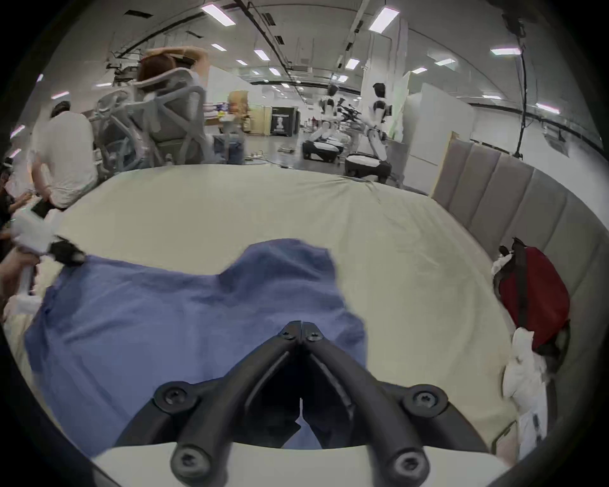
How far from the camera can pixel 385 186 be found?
29.93 inches

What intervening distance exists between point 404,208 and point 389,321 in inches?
18.85

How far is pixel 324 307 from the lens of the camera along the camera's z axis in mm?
220

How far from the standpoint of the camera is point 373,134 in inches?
85.47

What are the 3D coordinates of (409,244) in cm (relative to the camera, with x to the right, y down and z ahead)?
(25.0, 0.2, 38.5)

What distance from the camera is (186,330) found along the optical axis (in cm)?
16.2

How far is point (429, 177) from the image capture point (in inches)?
89.32

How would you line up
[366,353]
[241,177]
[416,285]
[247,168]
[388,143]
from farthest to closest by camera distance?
[388,143], [247,168], [241,177], [416,285], [366,353]

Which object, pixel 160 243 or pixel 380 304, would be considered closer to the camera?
pixel 380 304

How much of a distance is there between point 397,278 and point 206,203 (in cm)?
49.0

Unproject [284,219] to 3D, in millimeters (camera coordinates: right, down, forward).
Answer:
(-47, -55, 407)

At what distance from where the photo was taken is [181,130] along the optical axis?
685 mm

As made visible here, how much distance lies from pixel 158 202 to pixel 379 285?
2.038ft

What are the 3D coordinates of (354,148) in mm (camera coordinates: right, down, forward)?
(996, -1909, 3198)

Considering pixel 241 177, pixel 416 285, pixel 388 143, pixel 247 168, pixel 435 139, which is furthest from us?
pixel 388 143

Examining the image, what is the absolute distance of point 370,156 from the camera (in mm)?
2424

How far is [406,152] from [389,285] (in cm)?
290.1

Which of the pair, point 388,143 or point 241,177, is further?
point 388,143

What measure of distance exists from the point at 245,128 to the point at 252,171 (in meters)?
1.301

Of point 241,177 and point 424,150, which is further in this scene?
point 424,150

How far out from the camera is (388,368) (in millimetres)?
168

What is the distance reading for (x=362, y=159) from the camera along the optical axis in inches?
92.04

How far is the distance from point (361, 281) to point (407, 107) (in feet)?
11.449
